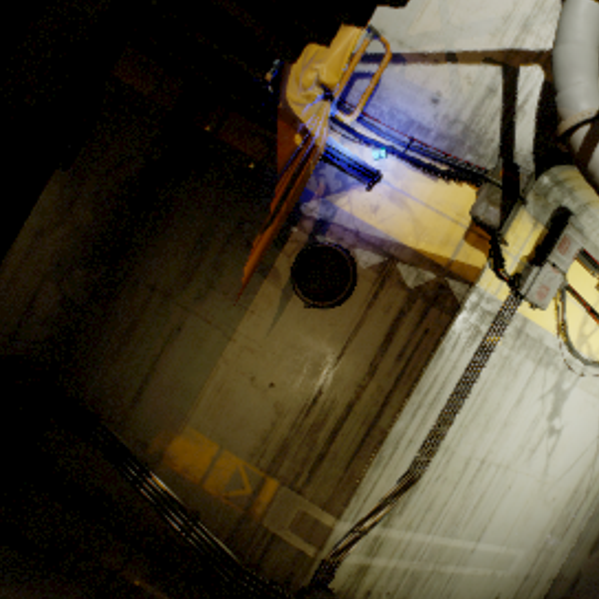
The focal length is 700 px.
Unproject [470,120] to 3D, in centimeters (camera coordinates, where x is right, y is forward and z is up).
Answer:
(213, 848, 223)

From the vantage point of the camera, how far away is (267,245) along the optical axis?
8.27 meters

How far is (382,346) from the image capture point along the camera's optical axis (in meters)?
8.63

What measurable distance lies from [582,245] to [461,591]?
575 centimetres

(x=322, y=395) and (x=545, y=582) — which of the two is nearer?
(x=322, y=395)

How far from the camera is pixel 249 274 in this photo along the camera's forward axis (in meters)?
8.28

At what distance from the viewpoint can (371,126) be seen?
880 centimetres

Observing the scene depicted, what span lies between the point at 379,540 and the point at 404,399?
6.78 ft

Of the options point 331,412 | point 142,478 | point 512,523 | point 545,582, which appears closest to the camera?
point 331,412

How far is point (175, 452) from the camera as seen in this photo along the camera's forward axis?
9.39 metres

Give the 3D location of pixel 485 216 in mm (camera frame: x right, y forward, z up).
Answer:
(2191, 7980, 974)

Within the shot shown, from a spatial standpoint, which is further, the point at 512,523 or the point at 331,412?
the point at 512,523

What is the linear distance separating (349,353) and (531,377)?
9.27 feet

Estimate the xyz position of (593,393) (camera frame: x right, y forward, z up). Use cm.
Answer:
(474, 1062, -151)

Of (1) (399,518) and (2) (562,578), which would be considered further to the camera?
(2) (562,578)

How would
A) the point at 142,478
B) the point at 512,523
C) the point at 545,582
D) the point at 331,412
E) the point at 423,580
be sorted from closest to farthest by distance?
the point at 331,412, the point at 142,478, the point at 423,580, the point at 512,523, the point at 545,582

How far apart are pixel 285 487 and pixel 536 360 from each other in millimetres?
3806

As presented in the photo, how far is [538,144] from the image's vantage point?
818 cm

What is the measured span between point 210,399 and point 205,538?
169 cm

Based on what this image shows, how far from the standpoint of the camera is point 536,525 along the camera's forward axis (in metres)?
11.2

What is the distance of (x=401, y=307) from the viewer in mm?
8588

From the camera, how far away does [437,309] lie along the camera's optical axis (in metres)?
8.44

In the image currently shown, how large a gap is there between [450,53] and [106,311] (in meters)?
5.46
